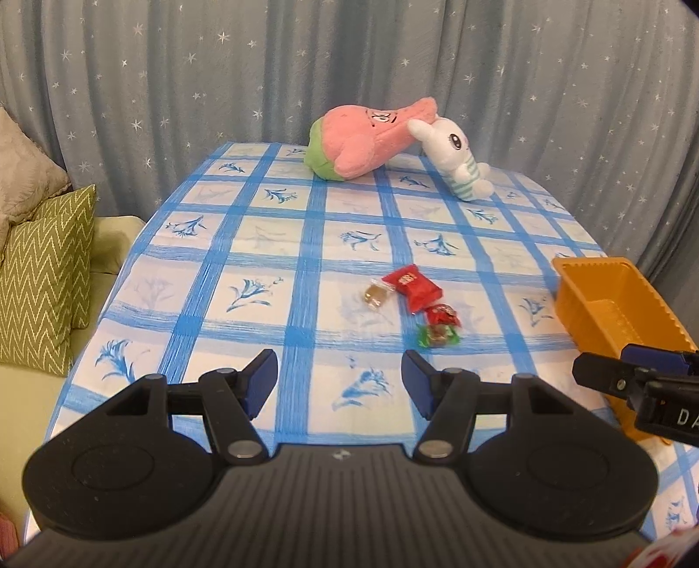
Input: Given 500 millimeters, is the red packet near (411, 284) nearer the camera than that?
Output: Yes.
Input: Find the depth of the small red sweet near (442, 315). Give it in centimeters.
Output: Maybe 32.3 centimeters.
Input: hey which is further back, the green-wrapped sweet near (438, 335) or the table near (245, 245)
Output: The more distant is the table.
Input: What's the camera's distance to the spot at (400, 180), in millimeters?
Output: Around 594 millimeters.
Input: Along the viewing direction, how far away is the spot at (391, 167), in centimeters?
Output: 63.6 centimeters or so.
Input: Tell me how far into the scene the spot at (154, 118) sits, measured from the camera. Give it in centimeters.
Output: It's roughly 66.1 centimeters from the lens.
